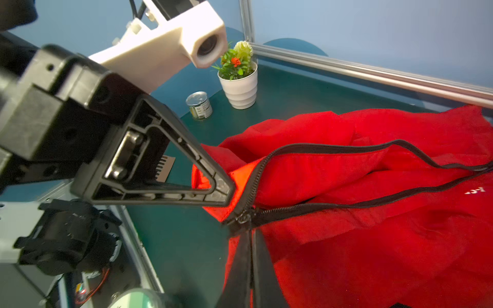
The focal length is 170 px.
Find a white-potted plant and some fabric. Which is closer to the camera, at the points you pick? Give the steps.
White-potted plant: pixel (237, 74), depth ≈ 51.7 cm
Fabric: pixel (408, 251), depth ≈ 23.6 cm
Depths: 23.6 < 51.7
Answer: fabric
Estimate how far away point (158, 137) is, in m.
0.12
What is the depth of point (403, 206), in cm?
23.5
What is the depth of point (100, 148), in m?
0.11
